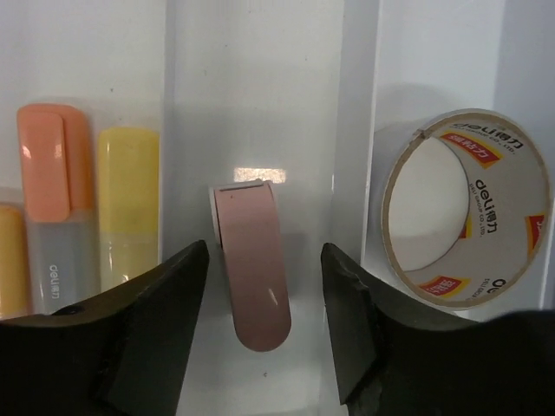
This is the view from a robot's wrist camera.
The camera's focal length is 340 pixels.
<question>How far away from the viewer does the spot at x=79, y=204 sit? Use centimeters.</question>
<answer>The spot at x=79, y=204 sits about 13cm away.</answer>
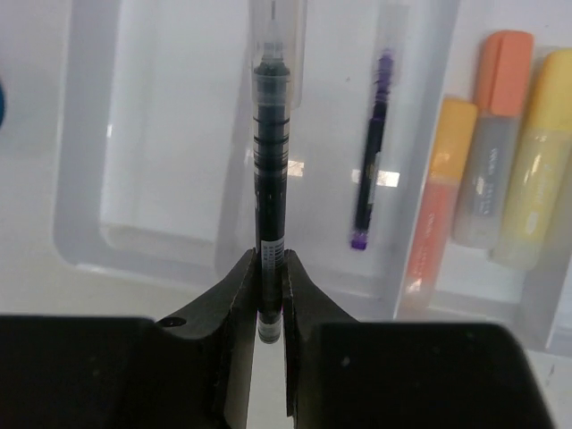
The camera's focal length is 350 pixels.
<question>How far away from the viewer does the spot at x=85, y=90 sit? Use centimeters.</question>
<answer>The spot at x=85, y=90 sits about 20cm away.</answer>
